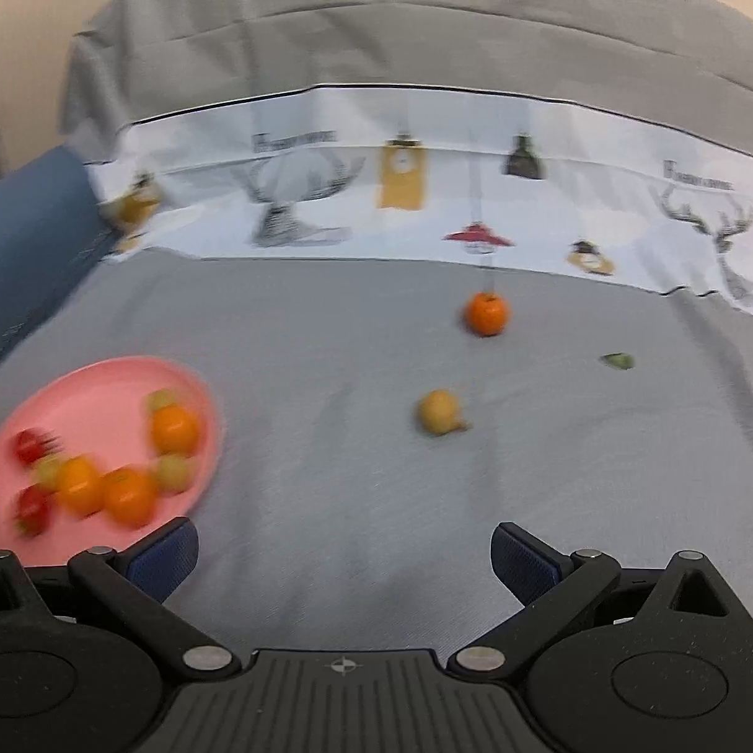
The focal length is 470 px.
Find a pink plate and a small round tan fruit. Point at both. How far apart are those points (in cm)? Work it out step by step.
Pink plate: pixel (93, 409), depth ~ 33.7 cm
Small round tan fruit: pixel (175, 471), depth ~ 28.0 cm
Gap in the image plane ~ 10.5 cm
Depth gap = 33.7 - 28.0 = 5.7 cm
Total distance = sqrt(gap in the image plane**2 + depth gap**2) = sqrt(10.5**2 + 5.7**2) = 11.9 cm
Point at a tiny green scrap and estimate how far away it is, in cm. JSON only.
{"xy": [616, 359], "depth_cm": 35.8}
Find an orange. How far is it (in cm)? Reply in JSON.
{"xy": [131, 488], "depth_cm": 26.0}
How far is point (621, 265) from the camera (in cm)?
46.1
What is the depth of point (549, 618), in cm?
6.6
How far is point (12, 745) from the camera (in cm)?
3.2
